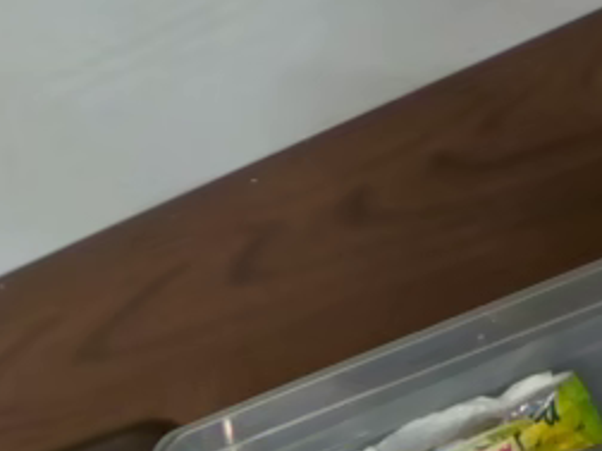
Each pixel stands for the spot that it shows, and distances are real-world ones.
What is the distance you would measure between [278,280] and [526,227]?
0.18m

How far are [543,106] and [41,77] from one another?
0.36 metres

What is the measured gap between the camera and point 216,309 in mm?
577

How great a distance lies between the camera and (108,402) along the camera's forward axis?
565 millimetres

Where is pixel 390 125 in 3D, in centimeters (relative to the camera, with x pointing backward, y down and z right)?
(-61.3, -7.9, 7.0)

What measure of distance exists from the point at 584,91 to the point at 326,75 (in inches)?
7.35

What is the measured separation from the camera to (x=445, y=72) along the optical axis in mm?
614

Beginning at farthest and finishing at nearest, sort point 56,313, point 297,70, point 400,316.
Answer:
point 56,313 → point 297,70 → point 400,316

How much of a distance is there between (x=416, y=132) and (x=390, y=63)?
0.185ft

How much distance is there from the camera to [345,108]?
2.025 feet

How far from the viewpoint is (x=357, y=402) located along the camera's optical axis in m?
0.43

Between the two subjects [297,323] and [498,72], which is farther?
[498,72]

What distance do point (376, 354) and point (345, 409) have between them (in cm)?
4.6

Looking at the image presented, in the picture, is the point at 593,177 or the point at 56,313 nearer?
the point at 593,177

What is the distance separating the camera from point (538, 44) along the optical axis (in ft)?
1.99

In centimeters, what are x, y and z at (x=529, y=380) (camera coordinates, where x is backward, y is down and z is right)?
(-44.9, 8.9, 13.0)

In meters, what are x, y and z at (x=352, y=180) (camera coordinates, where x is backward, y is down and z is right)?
(-0.597, -0.035, 0.039)

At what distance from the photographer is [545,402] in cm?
43.7

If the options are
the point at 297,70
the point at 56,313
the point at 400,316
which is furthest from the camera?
the point at 56,313

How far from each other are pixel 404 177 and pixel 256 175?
124 mm

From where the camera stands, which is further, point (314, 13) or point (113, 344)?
point (113, 344)

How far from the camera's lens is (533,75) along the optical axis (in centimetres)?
59.2

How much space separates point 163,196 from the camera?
645 mm
